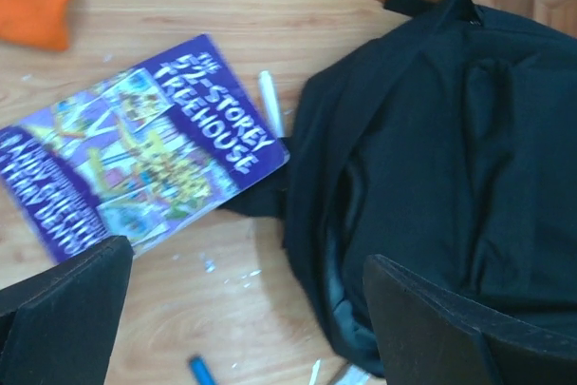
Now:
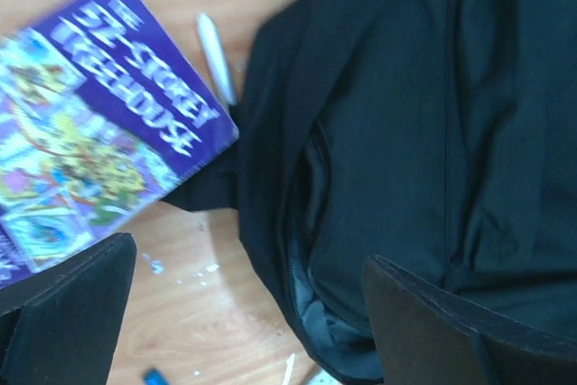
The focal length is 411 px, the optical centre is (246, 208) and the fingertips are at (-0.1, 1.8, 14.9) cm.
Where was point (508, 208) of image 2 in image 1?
[508, 241]
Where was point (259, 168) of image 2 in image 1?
[304, 186]
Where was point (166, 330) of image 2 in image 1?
[211, 322]
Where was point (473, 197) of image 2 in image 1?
[478, 230]
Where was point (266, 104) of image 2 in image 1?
[312, 137]
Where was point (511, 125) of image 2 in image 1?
[509, 171]
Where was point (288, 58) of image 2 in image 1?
[331, 105]
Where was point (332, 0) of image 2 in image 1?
[369, 63]
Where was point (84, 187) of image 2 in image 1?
[163, 189]
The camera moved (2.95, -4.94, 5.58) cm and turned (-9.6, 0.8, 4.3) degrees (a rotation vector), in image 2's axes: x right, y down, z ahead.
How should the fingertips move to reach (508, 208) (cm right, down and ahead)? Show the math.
Same point in image 1: (508, 241)
Lens distortion: small
Corrected for the turn = (508, 241) rotated by (9.6, -0.8, -4.3) degrees = (500, 153)
Parallax in y = 153 - 208 = -55 px
Pixels from centre = 153 - 208 = -55 px
Depth = (focal length * move down - pixels from centre * move ahead) / parallax = (411 * (-4.94) - (-55) * 5.58) / (-55) = (-2030.34 - (-306.9)) / (-55) = -1723.44 / (-55) = 31.3 cm
Right of the camera ~ 20.2 cm
Down from the camera ~ 0.0 cm
From the fingertips = (right, down, depth) - fingertips = (20.2, 0.0, 31.3) - (-0.1, 1.8, 14.9) = (20.3, -1.8, 16.4) cm
Would the fingertips close on that exact spot? no
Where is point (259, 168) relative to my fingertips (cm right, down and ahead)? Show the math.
Same point in image 1: (304, 186)
Lens distortion: small
Corrected for the turn = (304, 186) rotated by (9.6, -0.8, -4.3) degrees = (295, 112)
Parallax in y = 112 - 168 = -56 px
Pixels from centre = 112 - 208 = -96 px
Depth = (focal length * move down - pixels from centre * move ahead) / parallax = (411 * (-4.94) - (-96) * 5.58) / (-56) = (-2030.34 - (-535.68)) / (-56) = -1494.66 / (-56) = 26.7 cm
Right of the camera = (x - centre x) * depth / focal length = (259 - 246) * 26.7 / 411 = 0.8 cm
Down from the camera = (y - centre y) * depth / focal length = (168 - 208) * 26.7 / 411 = -2.6 cm
From the fingertips = (right, down, depth) - fingertips = (0.8, -2.6, 26.7) - (-0.1, 1.8, 14.9) = (0.9, -4.4, 11.8) cm
Would the fingertips close on that exact spot? no
